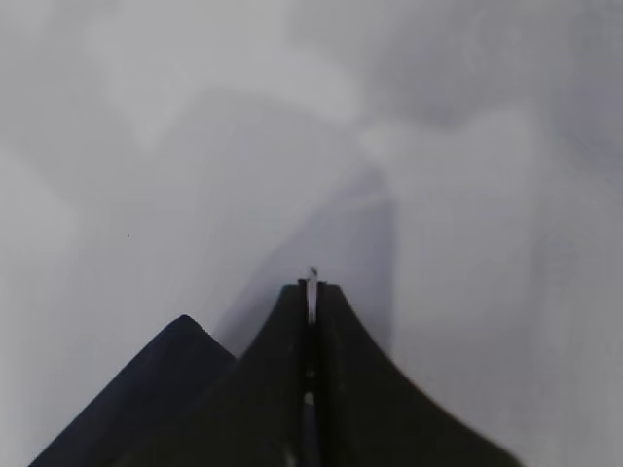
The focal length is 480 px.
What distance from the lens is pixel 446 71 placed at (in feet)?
0.79

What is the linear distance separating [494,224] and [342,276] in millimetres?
80

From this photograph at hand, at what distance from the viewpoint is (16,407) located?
336 millimetres

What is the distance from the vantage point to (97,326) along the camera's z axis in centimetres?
31.4

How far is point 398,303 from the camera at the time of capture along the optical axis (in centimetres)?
23.6

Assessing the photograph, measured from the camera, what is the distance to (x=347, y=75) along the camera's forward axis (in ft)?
0.86

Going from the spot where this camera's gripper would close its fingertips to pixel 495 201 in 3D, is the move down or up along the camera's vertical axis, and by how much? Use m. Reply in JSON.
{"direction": "up", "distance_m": 0.032}

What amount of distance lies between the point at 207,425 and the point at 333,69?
23.2 centimetres

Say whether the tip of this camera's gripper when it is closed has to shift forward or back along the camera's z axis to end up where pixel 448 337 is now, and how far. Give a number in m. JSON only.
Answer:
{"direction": "forward", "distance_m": 0.104}

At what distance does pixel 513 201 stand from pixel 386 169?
0.06 m

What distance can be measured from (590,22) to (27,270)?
0.38m

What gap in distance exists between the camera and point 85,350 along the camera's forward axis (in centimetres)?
31.7

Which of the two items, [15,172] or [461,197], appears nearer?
[461,197]

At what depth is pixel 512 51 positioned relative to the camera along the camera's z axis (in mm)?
228

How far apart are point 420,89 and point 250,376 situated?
200mm

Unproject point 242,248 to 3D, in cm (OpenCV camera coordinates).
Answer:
(-4.1, 1.9, 27.5)

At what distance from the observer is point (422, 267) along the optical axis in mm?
233

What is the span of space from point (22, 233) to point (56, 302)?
0.07 m

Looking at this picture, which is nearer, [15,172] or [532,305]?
[532,305]

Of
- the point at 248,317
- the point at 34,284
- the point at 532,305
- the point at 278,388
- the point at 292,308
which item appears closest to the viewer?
the point at 278,388

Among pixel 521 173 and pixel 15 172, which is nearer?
pixel 521 173

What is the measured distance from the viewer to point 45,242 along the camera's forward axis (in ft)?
1.14

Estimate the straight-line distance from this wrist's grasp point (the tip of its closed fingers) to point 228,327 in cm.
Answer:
16.2

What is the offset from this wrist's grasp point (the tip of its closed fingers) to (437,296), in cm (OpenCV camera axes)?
(6.0, 1.3, 10.8)

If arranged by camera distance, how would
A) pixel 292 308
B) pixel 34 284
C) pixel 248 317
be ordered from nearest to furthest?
1. pixel 292 308
2. pixel 248 317
3. pixel 34 284

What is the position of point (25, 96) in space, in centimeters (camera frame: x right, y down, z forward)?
(-22.7, -9.4, 38.0)

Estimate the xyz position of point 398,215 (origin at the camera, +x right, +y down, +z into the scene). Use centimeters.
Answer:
(4.3, 0.0, 24.1)
